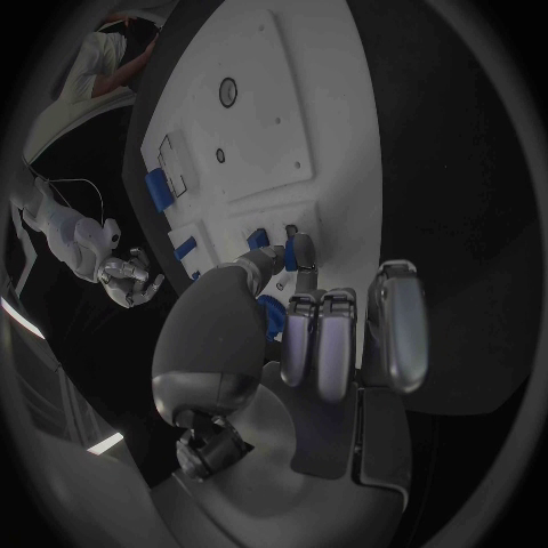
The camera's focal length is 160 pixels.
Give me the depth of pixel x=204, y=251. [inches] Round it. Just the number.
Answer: 10
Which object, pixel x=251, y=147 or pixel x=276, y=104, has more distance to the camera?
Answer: pixel x=251, y=147
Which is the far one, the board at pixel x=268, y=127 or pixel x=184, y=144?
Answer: pixel x=184, y=144
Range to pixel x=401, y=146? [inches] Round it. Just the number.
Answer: 3
